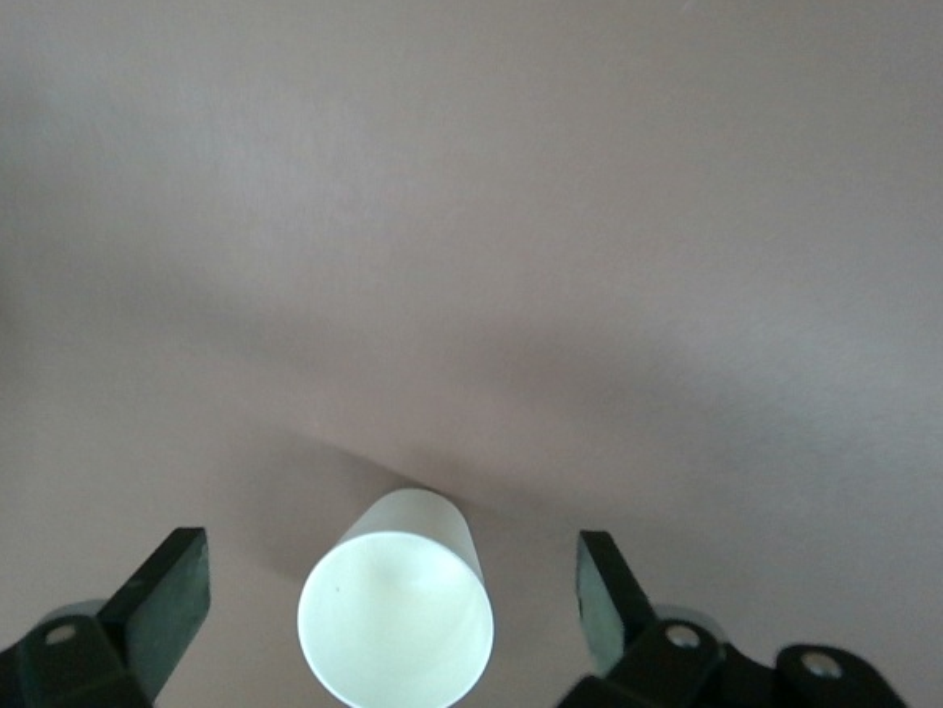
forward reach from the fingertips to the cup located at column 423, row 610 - 13.1cm
